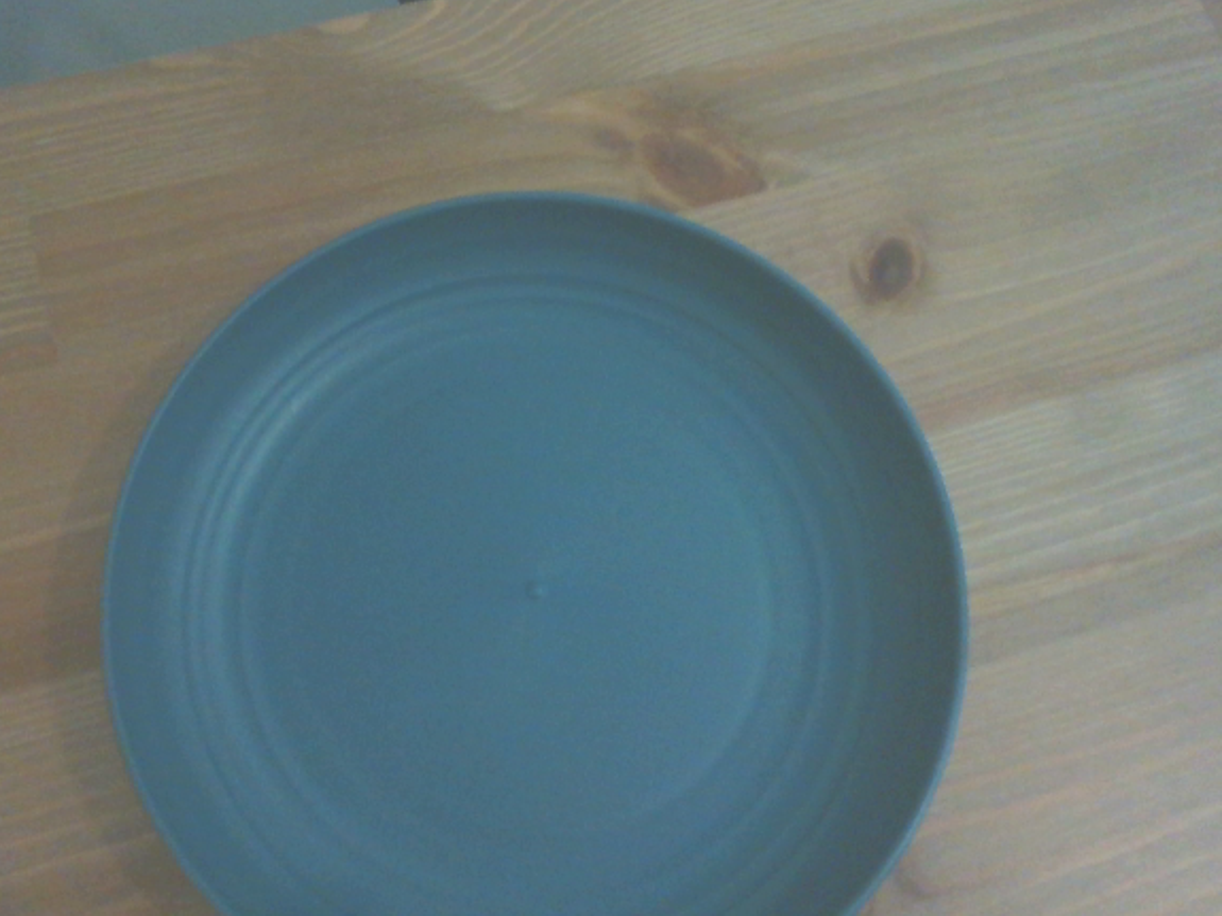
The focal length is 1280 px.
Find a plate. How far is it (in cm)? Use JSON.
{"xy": [532, 572], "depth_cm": 32.0}
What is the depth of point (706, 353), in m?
0.336
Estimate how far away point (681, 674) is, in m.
0.313
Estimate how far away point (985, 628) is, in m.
0.324
